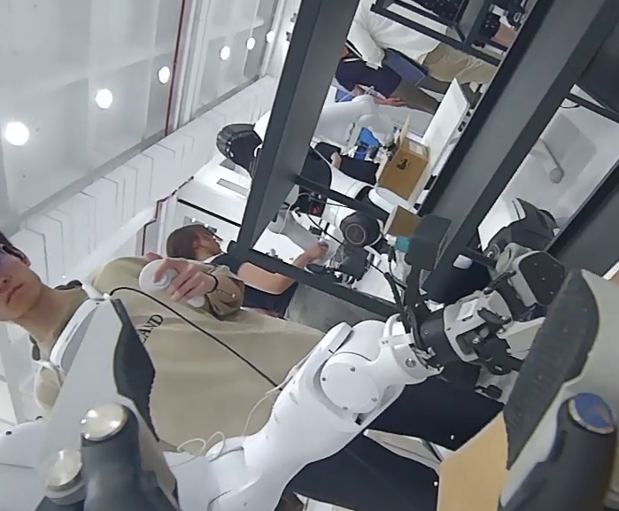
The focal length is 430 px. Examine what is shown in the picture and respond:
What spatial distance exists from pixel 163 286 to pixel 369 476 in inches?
20.67

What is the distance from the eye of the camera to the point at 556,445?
6.5 cm

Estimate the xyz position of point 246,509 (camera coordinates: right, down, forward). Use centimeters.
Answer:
(-8.3, 32.9, 56.6)

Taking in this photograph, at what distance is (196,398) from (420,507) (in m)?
0.464

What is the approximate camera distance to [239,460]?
0.585 meters

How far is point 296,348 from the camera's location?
828mm

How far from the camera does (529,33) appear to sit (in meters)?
0.660

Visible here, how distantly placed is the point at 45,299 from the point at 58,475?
934mm

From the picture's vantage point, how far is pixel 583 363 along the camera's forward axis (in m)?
0.073

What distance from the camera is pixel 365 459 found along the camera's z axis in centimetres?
79.8

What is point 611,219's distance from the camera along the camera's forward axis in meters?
0.819

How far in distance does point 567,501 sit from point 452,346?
14.78 inches

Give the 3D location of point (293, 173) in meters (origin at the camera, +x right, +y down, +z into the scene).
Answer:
(-0.037, -0.161, 0.868)

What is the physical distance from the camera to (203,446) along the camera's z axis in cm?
68.3

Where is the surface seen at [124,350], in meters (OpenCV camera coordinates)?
(-0.042, 0.022, 0.101)

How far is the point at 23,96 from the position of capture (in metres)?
3.728
